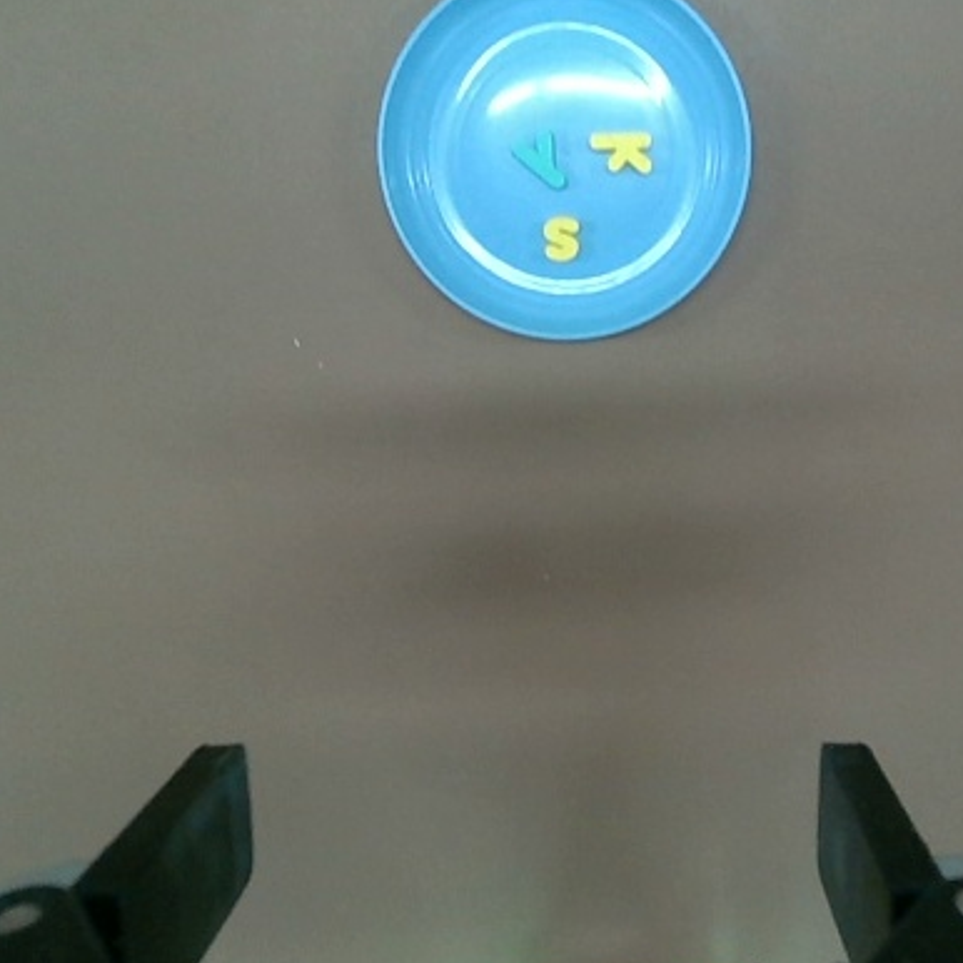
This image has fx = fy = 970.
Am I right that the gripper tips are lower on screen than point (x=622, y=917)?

No.

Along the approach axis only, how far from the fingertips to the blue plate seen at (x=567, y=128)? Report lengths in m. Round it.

Roughly 0.38 metres ahead of the tips.

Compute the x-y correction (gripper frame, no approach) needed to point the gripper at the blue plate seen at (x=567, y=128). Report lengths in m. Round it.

You'd move 0.01 metres left and 0.18 metres up.

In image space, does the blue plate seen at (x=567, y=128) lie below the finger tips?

No.

